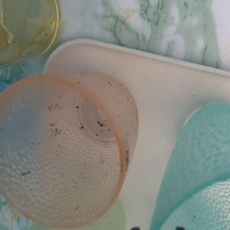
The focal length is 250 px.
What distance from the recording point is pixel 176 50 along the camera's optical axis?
0.18 metres

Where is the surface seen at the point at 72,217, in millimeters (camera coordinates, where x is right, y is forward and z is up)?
(-20, 141, -49)

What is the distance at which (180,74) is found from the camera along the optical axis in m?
0.18

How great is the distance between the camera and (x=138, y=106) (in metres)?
0.19

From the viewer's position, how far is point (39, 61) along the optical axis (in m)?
0.21

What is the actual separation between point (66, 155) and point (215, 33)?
131mm

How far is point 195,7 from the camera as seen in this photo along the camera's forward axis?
16.6 cm

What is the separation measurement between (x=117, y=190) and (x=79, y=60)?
106 mm

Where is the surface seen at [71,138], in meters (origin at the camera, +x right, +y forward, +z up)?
(-0.030, 0.198, -0.016)

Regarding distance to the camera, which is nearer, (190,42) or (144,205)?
(190,42)

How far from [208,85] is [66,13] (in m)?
0.12

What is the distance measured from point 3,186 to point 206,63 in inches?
5.61

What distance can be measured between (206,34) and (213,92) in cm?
3.9

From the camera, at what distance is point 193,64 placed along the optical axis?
0.17 meters

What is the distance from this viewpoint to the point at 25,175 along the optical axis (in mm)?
157

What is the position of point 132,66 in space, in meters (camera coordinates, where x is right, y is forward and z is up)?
(0.015, 0.187, 0.034)

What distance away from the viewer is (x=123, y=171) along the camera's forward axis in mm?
120

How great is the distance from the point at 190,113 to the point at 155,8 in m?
0.07

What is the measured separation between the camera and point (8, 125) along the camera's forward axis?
143mm
